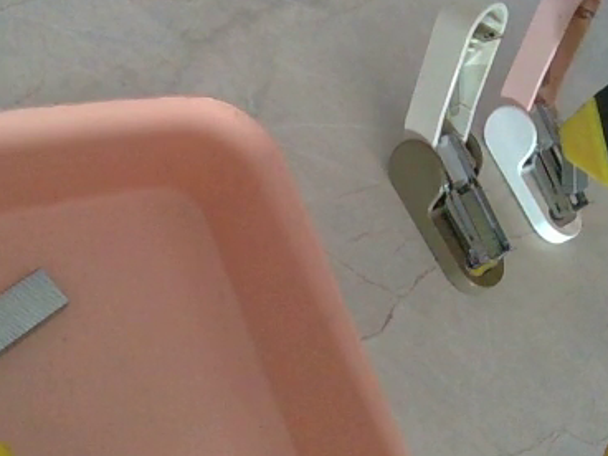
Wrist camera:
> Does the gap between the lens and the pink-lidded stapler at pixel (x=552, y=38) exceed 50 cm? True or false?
false
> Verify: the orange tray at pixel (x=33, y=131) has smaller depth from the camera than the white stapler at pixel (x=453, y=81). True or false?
true
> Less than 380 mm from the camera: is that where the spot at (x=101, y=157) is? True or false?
true
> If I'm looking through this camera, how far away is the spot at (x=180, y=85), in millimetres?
230 mm
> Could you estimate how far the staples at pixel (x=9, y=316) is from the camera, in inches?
6.6 in
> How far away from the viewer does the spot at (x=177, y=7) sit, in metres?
0.242 m
